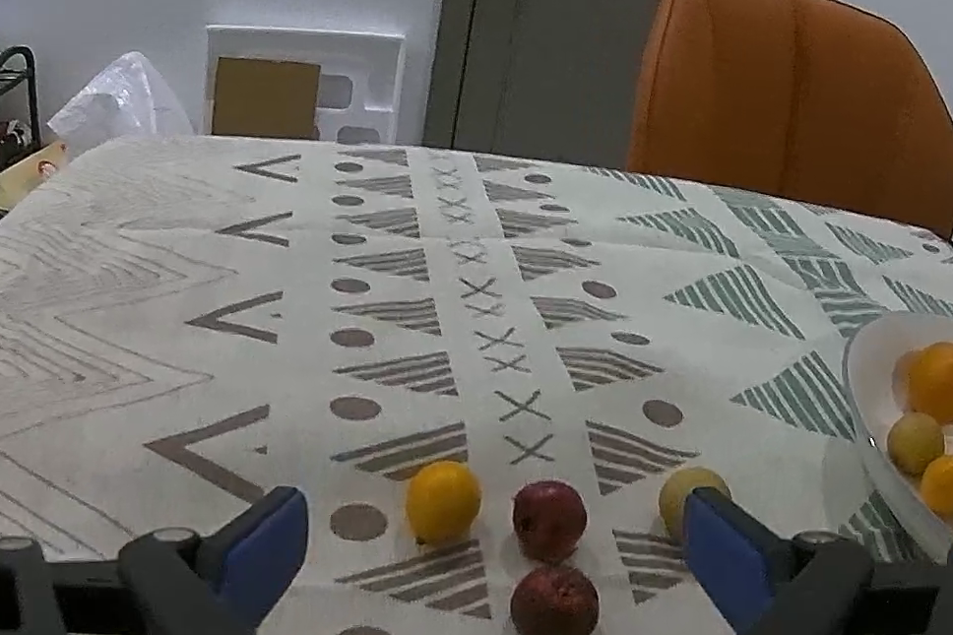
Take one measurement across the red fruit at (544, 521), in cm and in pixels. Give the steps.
True span ≈ 2.3 cm
Edges: (513, 521), (586, 521)
Apparent span = 586 - 513 = 73 px
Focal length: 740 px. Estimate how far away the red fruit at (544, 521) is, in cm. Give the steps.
Depth = focal length · true span / apparent span = 740 · 2.3 / 73 = 23.3 cm
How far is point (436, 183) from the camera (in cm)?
45.1
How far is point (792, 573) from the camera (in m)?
0.10
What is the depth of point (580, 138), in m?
1.74
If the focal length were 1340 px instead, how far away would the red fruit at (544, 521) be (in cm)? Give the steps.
Depth = focal length · true span / apparent span = 1340 · 2.3 / 73 = 42.2 cm
